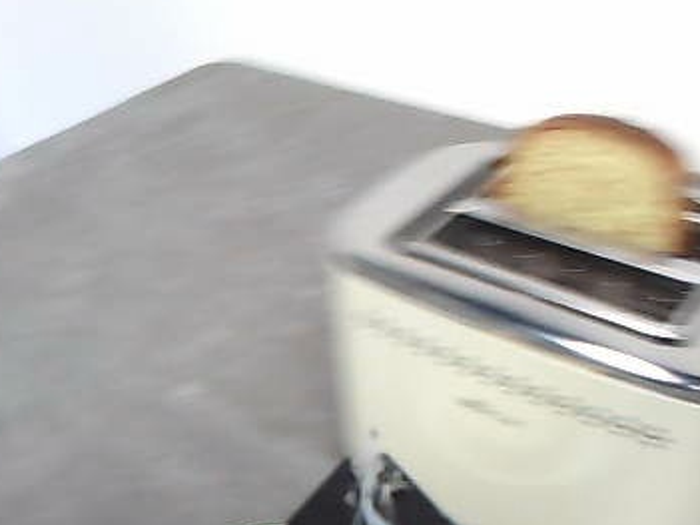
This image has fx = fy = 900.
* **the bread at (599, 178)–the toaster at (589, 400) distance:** 12 centimetres
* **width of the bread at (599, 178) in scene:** 6 centimetres
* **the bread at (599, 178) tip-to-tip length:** 9 centimetres
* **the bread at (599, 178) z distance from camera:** 45 centimetres
